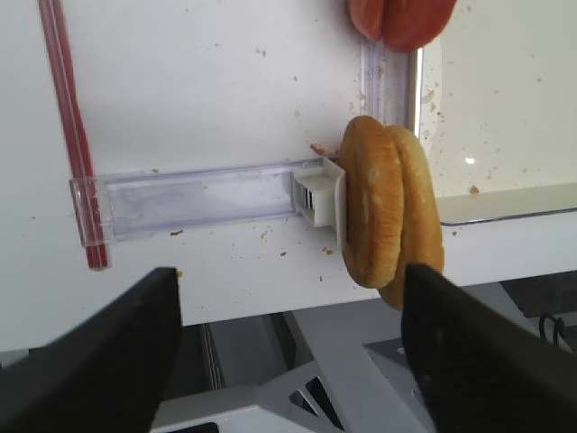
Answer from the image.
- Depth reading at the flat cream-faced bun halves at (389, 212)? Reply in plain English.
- Depth: 18.5cm.
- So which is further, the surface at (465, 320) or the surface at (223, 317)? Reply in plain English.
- The farther one is the surface at (223, 317).
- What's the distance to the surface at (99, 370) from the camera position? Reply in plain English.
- I'd say 7.4cm.
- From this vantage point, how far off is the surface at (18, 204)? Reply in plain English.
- Estimated at 23.8cm.
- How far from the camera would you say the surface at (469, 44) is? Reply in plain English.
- The depth is 26.5cm.
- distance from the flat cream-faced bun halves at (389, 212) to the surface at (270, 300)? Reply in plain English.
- About 13.3cm.
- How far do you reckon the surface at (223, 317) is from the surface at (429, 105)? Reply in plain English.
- Close to 18.6cm.
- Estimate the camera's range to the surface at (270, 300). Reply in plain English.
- Somewhere near 28.9cm.
